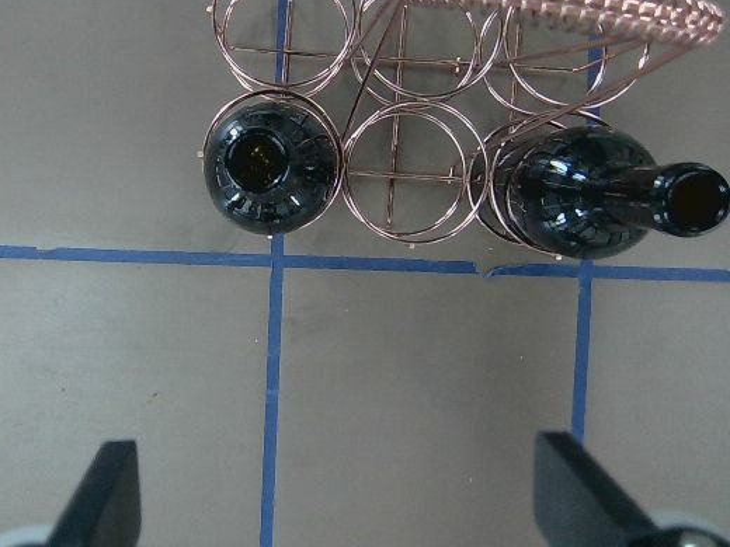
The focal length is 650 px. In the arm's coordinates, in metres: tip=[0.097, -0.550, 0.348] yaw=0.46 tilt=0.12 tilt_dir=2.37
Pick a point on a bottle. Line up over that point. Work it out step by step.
Bottle: pixel (581, 192)
Spot straight below the gripper: (319, 293)
Offset right in the image ≈ 0.128 m
Offset up in the image ≈ 0.069 m
Image right, in the arm's axes = (cos(yaw), sin(yaw)) = (cos(0.46), sin(0.46)) = (0.896, 0.444)
Image up, in the arm's axes = (-sin(yaw), cos(yaw)) = (-0.444, 0.896)
Move = offset right × image right + offset up × image up = 0.128 × (0.896, 0.444) + 0.069 × (-0.444, 0.896) = (0.084, 0.119) m
Target = tip + move = (0.097, -0.550) + (0.084, 0.119) = (0.181, -0.431) m
Length of the move = √(0.084² + 0.119²) = 0.146 m
Lined up already (within 0.02 m)? 0.146 ≥ 0.02, so no
